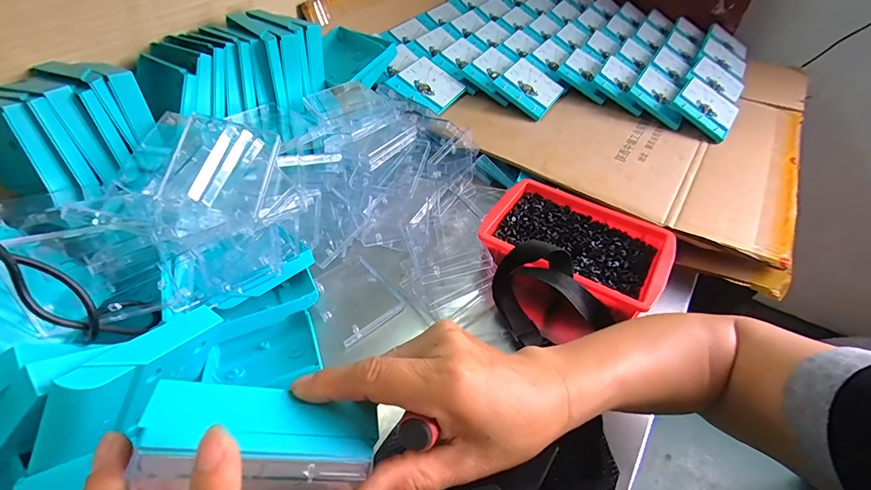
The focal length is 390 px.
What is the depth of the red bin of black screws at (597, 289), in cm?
48.7
